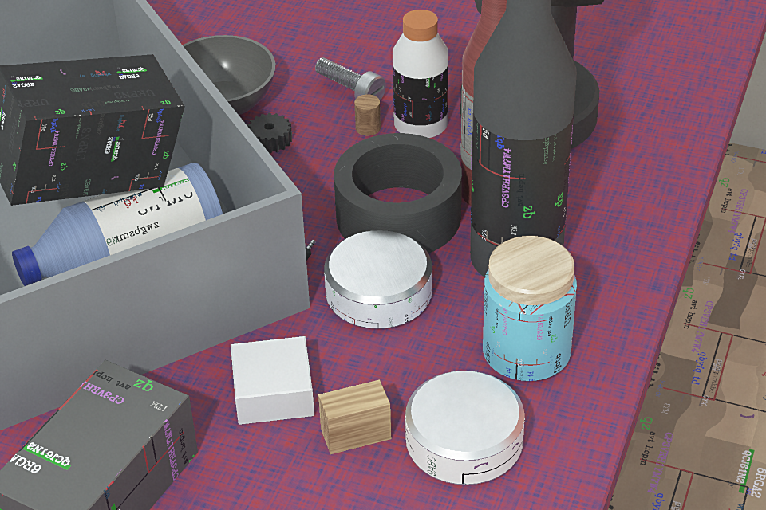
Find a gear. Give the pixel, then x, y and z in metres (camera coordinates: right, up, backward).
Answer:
(272, 131), at (-0.098, 0.109, -1.391)

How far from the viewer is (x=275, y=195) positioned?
1.164 metres

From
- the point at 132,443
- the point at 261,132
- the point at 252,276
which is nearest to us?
the point at 132,443

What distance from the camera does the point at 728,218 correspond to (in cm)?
259.7

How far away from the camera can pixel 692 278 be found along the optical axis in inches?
98.16

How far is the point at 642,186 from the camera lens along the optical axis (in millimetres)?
1348

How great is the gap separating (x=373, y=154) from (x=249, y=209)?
0.649 ft

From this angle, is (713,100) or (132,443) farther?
(713,100)

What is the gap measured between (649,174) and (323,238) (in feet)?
0.953

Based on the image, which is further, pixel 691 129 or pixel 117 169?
pixel 691 129

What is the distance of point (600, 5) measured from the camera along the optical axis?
155.3 centimetres

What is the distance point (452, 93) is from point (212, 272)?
14.86 inches

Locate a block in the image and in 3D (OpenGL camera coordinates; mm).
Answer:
(355,417), at (-20, -116, -1116)

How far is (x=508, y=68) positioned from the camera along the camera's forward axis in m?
1.129

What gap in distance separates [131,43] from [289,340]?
0.391 meters

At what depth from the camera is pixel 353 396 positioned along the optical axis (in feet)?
3.688

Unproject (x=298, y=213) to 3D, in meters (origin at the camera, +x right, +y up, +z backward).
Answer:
(-0.064, 0.031, -1.177)

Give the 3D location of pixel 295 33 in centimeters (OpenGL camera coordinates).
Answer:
(-8.5, 21.7, -153.0)

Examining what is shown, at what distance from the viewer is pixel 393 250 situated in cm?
124.3
